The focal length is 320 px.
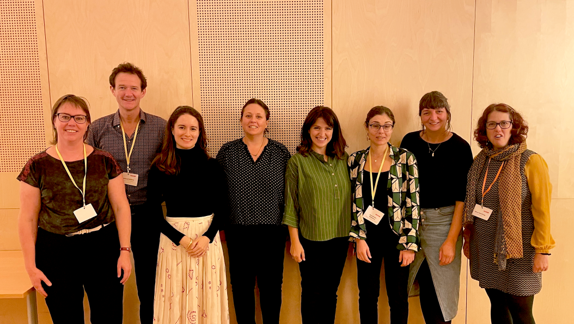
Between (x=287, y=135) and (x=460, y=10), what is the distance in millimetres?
1932

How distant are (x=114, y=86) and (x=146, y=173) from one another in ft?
2.35

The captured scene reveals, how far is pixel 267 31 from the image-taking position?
9.21ft

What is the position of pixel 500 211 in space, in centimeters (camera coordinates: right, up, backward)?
(145, -34, -215)

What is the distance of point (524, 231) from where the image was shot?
2143 millimetres

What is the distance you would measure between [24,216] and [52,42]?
66.7 inches

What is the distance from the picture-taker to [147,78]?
9.23 feet

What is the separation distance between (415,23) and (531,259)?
2106 millimetres

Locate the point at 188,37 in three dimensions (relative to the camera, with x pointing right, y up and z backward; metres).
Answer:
(-0.87, 1.10, -2.79)

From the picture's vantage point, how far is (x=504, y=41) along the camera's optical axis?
9.48 ft

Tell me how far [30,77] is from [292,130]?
7.75ft

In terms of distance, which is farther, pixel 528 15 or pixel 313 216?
pixel 528 15

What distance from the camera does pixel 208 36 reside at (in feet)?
9.16

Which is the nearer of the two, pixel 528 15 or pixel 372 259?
pixel 372 259

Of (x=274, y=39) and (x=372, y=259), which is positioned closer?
(x=372, y=259)

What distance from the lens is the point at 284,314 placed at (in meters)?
3.01

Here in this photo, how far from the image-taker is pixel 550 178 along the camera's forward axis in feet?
9.89

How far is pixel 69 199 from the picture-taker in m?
1.93

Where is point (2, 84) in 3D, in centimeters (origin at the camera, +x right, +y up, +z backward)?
(-250, 68, -278)

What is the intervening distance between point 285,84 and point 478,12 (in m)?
1.87

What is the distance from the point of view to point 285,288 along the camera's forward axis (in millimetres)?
2982
